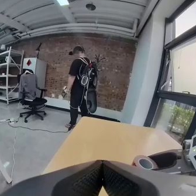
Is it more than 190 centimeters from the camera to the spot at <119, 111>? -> yes
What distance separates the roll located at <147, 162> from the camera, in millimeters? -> 180 millimeters.
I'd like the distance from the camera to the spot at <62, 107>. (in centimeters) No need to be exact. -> Estimated at 285 centimeters.
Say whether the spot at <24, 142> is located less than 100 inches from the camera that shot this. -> yes
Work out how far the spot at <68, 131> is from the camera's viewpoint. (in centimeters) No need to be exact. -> Its depth is about 167 centimeters.
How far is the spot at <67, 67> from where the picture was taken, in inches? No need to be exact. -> About 106 inches.
